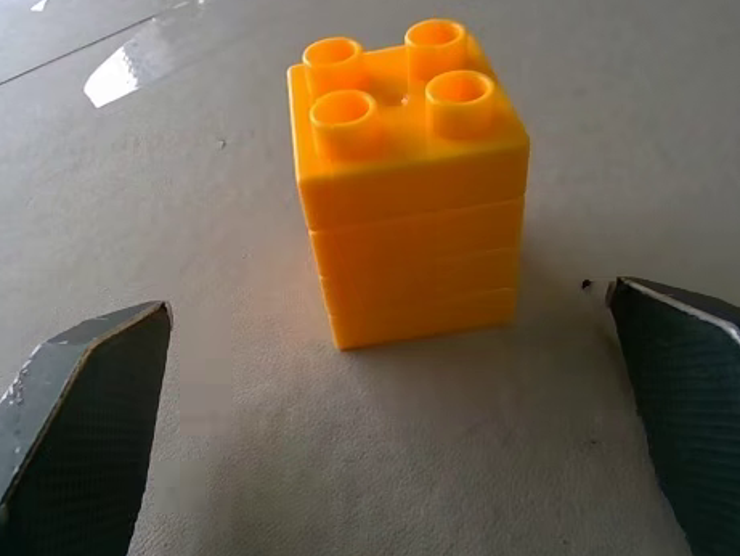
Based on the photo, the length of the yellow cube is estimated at 4.9 cm.
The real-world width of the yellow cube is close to 3.2 cm.
